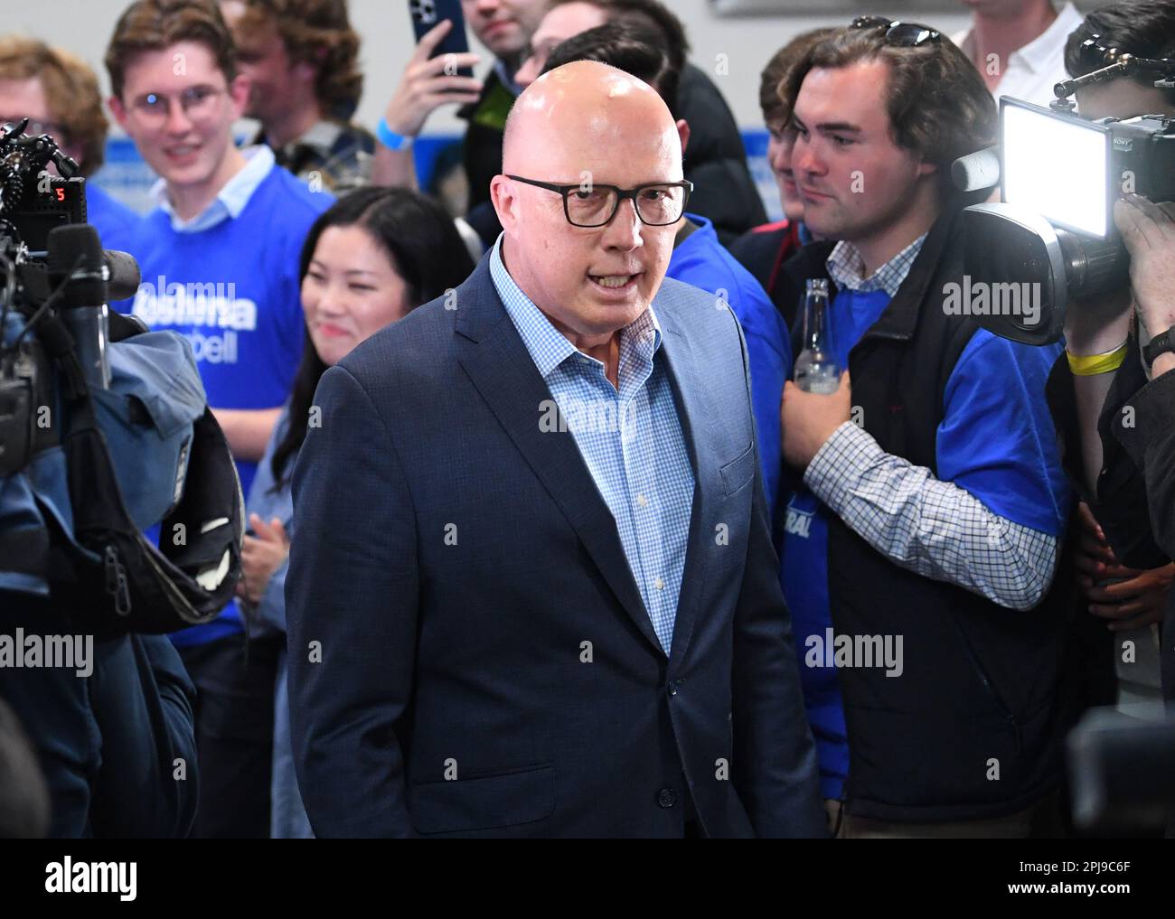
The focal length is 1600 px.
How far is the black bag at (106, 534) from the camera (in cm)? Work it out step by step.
Edge pixels: (68, 331), (74, 621)
True size ~ 29.7 cm
Size in the image = sqrt((74 - 68)**2 + (621 - 331)**2) = 290 px
Depth = focal length * true size / size in the image = 1600 * 29.7 / 290 = 163.9 cm
